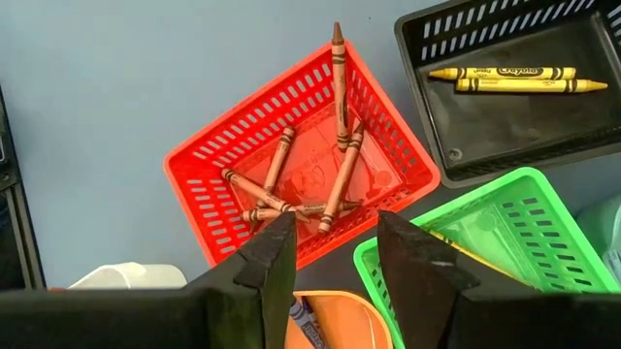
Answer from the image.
Is the red tray at [198, 184] to the gripper's left or to its right? Tell me briefly.
The red tray at [198, 184]? left.

how far ahead along the gripper direction is the red tray at [198, 184]
Tell me briefly.
4.7 in.

Which way, and how far, should the hand shift sideways to be centered on the black tray at [426, 44]? Tell me briefly.
That's 2.8 in right.

If the gripper moves 10 in in the direction it points, is it still short of the black tray at [426, 44], or not? Return a boolean.
false

